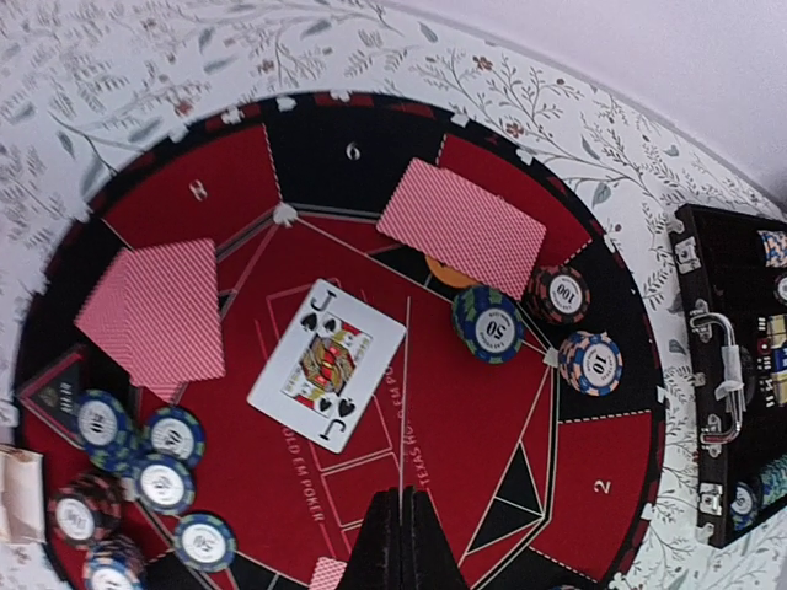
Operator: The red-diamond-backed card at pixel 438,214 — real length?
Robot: 4.2 in
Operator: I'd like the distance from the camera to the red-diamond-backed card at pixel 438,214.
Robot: 10.9 in
